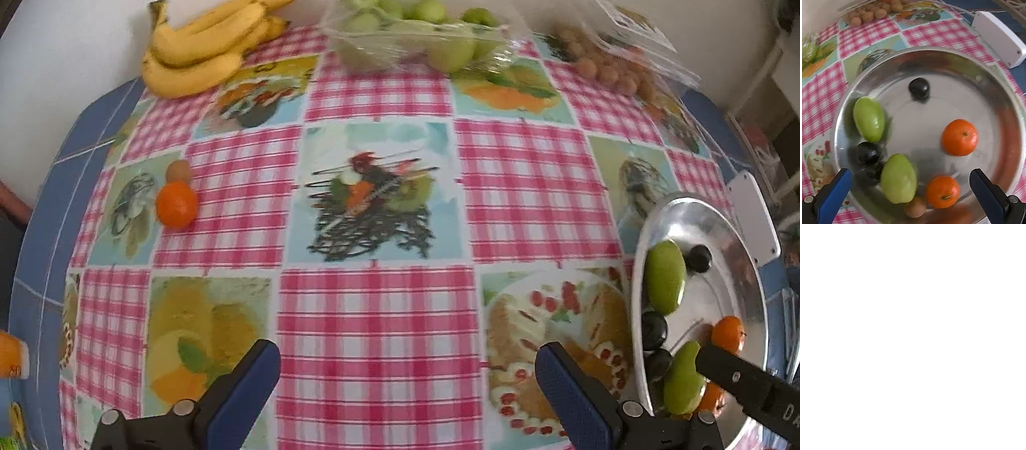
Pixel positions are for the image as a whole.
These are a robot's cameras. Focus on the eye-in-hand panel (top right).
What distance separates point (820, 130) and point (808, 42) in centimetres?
19.3

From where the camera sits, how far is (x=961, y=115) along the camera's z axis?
0.562ft

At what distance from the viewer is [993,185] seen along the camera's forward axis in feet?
0.235

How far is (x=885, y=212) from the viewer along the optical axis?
0.125 m

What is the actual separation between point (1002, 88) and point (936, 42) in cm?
13.1

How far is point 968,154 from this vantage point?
13.2 cm

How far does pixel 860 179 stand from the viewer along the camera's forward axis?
144 millimetres

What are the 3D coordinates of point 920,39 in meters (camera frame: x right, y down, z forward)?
(0.012, -0.126, 0.217)

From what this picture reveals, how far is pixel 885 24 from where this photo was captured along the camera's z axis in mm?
242

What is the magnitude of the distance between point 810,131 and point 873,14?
272mm

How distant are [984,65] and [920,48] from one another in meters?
0.085

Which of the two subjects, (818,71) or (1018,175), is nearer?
(1018,175)

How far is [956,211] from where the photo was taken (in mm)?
126

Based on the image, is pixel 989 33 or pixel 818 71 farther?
pixel 818 71

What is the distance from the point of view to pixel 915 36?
220 mm

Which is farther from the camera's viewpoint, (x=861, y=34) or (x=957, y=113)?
(x=861, y=34)

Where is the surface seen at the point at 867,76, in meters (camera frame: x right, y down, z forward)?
(-0.059, -0.047, 0.168)
